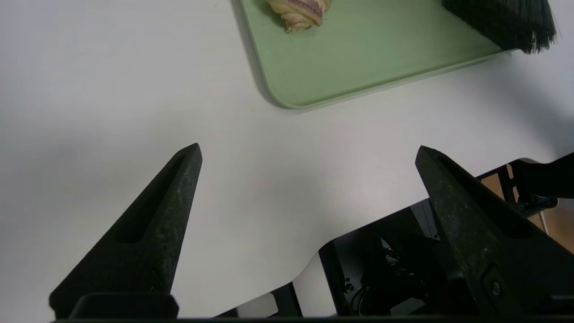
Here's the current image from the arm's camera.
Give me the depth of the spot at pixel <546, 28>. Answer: Depth: 33 centimeters.
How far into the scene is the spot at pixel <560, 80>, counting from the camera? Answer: 42 centimeters, roughly.
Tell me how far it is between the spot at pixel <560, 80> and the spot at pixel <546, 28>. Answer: approx 13 centimeters
